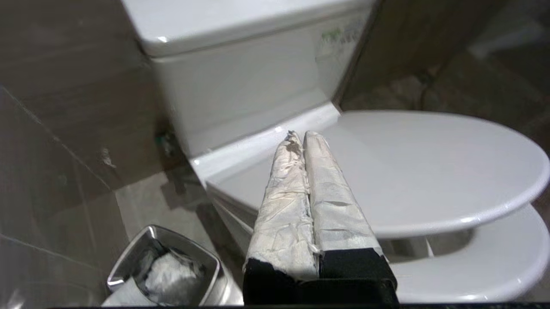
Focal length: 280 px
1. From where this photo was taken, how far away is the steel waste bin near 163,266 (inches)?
30.3 in.
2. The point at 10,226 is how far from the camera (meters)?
0.406 m.
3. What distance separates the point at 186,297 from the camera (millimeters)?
637 mm.
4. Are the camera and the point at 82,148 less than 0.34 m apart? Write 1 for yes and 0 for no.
0
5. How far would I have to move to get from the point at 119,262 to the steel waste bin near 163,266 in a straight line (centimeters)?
15.6 cm.
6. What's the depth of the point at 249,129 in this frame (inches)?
25.7 in.
